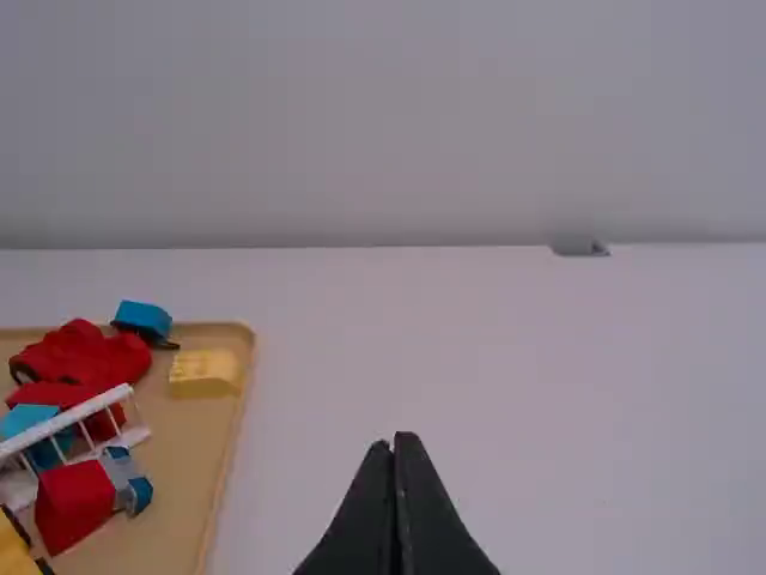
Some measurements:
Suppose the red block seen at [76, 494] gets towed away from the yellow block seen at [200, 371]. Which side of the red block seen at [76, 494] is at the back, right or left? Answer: Right.
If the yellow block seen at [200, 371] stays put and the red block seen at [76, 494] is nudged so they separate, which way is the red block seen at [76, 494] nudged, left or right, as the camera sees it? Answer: Left.
